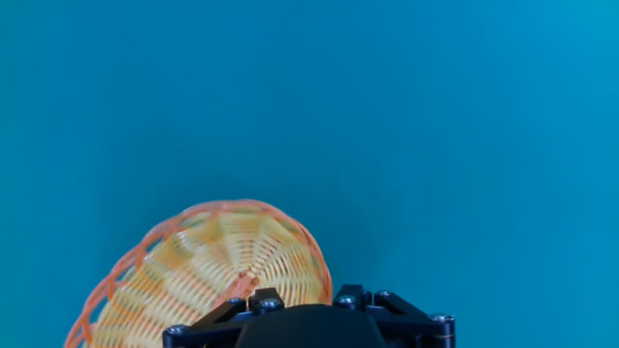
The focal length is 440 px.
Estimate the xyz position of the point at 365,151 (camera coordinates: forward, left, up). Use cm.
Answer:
(32.6, -3.9, 2.2)

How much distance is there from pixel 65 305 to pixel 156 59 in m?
0.201

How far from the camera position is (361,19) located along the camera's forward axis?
1.069 feet

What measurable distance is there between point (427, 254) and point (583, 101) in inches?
6.26

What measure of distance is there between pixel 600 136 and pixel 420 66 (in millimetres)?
140

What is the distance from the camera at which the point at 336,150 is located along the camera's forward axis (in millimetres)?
327

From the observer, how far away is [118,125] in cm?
33.4

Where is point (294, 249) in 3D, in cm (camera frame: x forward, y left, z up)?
(31.4, 1.3, -5.0)

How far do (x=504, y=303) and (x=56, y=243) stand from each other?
339mm

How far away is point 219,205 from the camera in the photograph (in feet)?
1.036

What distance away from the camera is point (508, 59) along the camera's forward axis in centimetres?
32.1

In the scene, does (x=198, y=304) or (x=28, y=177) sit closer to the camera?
(x=198, y=304)

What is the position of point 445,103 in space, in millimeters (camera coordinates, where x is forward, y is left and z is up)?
(323, -98, 56)

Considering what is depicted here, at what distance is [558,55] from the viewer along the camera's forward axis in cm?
32.0

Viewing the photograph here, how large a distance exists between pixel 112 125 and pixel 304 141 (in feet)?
0.481

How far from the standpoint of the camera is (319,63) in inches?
12.88

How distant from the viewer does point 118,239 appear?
1.094 feet

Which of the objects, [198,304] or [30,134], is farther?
[30,134]

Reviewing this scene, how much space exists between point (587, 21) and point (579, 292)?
0.198 metres

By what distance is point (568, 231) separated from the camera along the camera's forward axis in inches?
12.55
